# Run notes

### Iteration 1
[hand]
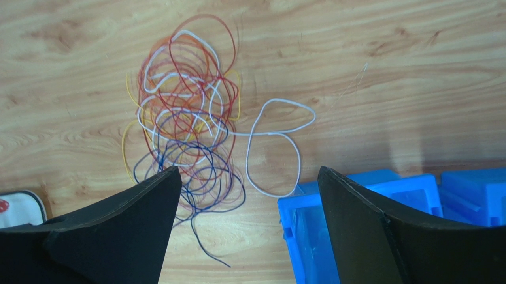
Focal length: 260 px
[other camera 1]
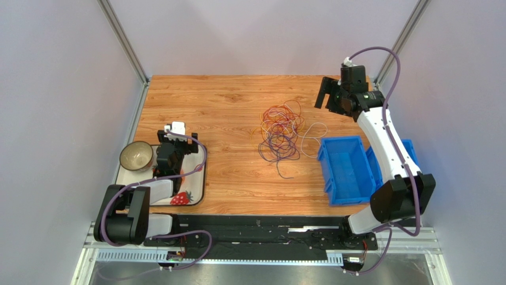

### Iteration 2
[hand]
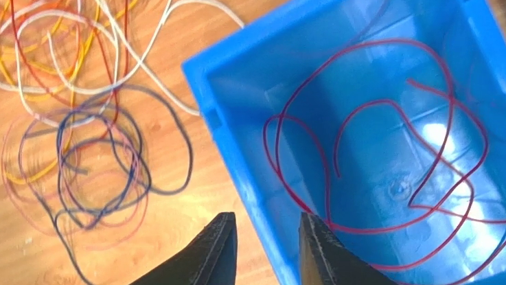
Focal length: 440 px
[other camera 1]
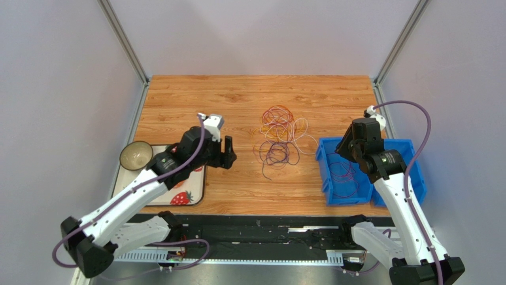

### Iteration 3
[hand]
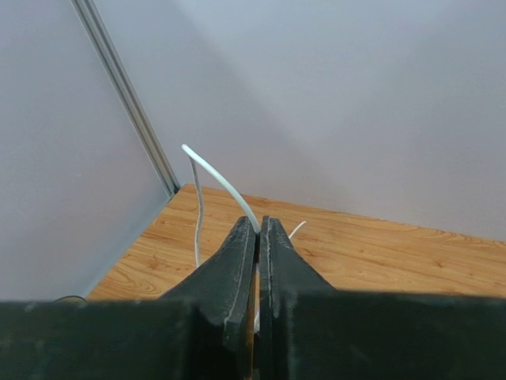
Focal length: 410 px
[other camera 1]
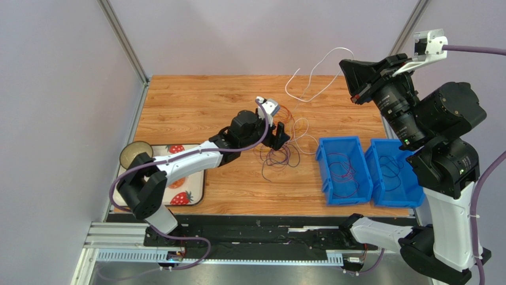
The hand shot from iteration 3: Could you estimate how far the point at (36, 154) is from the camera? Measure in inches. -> ~34.2 inches
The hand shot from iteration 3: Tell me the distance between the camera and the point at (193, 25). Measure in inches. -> ~31.4 inches
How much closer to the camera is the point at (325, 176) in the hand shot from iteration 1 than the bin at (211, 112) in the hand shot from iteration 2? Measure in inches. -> 4.5 inches
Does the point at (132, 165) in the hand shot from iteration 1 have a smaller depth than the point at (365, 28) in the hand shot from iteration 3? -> yep
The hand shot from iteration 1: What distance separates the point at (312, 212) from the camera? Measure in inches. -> ~14.6 inches
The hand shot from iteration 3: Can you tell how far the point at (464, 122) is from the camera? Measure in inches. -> ~26.0 inches
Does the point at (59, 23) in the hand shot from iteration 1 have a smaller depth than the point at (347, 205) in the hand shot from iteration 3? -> yep
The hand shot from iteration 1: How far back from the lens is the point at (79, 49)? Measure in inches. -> ~17.3 inches
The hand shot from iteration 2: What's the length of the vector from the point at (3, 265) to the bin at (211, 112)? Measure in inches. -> ~12.7 inches
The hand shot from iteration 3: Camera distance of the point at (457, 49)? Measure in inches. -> ~23.2 inches
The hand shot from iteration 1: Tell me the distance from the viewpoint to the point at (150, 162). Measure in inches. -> ~16.8 inches
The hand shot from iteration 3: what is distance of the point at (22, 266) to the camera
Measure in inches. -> ~34.8 inches
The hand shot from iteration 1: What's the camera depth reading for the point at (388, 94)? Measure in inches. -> ~13.4 inches
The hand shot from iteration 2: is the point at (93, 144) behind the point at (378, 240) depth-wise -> yep
